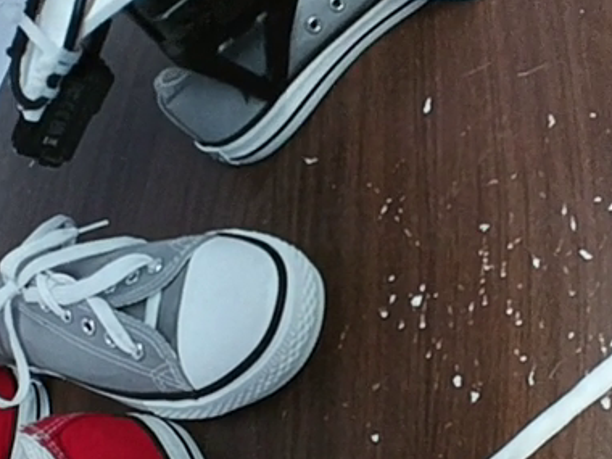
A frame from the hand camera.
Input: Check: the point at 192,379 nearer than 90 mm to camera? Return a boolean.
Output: false
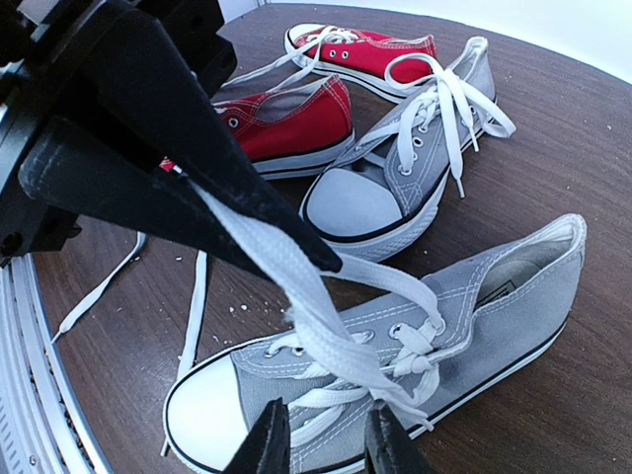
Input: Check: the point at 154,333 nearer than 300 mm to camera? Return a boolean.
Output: true
